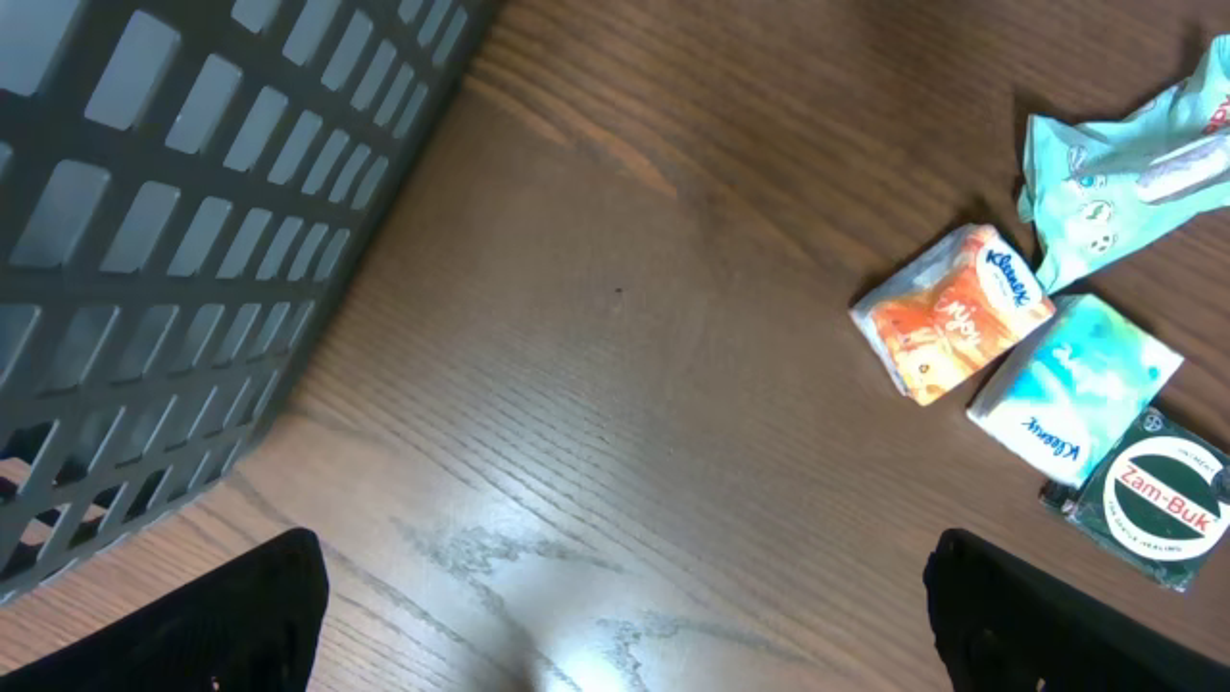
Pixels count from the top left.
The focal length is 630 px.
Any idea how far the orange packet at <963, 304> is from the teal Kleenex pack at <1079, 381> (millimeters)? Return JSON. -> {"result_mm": 62}
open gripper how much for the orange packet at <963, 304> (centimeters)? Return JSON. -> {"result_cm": 7.5}
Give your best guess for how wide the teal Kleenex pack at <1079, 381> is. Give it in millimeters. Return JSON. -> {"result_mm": 75}
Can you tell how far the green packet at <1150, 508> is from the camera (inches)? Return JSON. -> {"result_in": 10.9}
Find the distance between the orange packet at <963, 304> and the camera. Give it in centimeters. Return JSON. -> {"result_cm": 27.2}
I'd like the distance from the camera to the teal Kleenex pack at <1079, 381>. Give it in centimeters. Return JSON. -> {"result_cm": 27.2}
